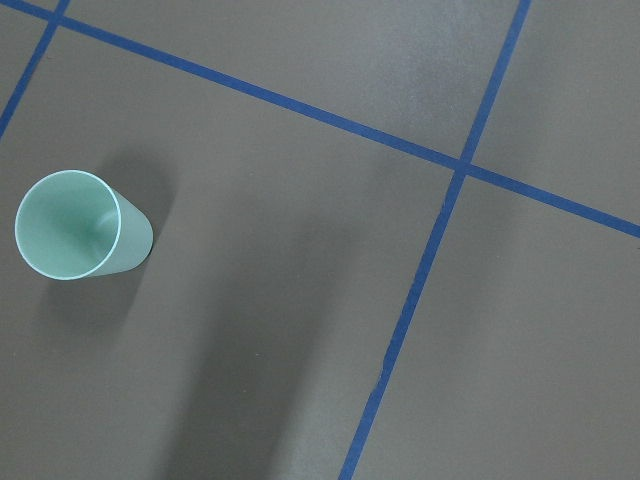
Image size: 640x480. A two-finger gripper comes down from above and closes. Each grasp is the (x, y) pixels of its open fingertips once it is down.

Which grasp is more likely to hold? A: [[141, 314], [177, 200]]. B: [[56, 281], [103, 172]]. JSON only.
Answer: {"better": "B", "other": "misses"}

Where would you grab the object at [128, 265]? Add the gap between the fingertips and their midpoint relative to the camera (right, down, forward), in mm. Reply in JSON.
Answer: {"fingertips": [[69, 286], [106, 173]], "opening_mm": 90, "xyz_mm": [-177, -7, 352]}

